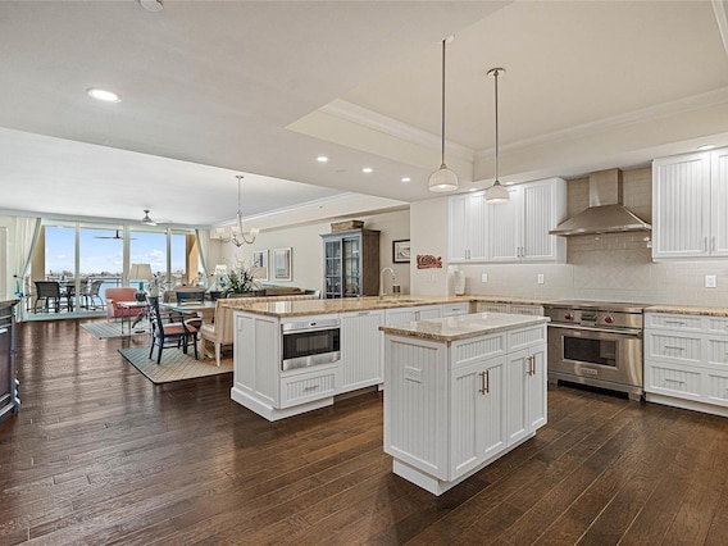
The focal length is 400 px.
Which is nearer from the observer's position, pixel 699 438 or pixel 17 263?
pixel 699 438

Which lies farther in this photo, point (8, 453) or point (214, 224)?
point (214, 224)

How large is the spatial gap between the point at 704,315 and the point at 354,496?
3.48m

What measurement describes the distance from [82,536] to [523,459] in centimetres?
257

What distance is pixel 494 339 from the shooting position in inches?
102

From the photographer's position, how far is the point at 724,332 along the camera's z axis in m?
3.52

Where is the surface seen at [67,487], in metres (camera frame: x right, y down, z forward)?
(-1.75, 1.27, 2.35)

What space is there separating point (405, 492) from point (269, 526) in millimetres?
780

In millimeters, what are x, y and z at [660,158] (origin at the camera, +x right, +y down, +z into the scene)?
(2952, -1142, 4043)

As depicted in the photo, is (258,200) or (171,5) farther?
(258,200)

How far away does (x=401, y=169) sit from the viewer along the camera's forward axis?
4.42 m

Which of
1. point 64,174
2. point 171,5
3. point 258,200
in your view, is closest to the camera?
point 171,5

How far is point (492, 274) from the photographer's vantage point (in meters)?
5.79

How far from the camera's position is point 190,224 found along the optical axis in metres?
12.5

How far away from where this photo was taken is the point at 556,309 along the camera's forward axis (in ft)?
14.8

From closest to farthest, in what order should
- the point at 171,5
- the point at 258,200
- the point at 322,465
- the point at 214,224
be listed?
the point at 171,5
the point at 322,465
the point at 258,200
the point at 214,224

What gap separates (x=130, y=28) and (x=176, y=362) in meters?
4.59

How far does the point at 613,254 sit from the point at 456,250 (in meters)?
1.90

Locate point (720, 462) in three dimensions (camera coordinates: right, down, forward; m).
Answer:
(2.39, 1.26, 2.72)

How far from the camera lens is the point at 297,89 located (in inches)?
100

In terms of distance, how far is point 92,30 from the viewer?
1900mm

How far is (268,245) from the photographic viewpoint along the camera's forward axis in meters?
10.9

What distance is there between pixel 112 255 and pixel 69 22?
37.0ft
